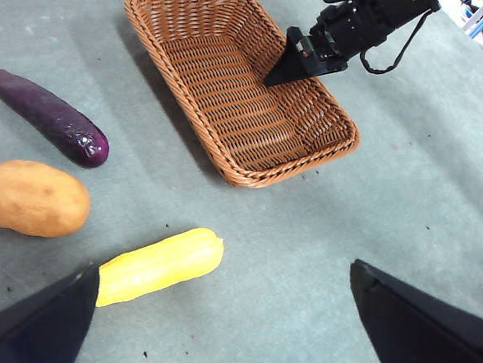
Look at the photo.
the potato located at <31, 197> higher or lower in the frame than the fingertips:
higher
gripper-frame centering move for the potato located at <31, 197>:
15.6 centimetres left and 3.3 centimetres down
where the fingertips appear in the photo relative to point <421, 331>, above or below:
above
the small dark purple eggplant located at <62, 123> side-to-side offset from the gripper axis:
16.1 centimetres left
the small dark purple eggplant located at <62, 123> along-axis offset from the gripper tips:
25.5 centimetres
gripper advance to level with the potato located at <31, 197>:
16.7 centimetres
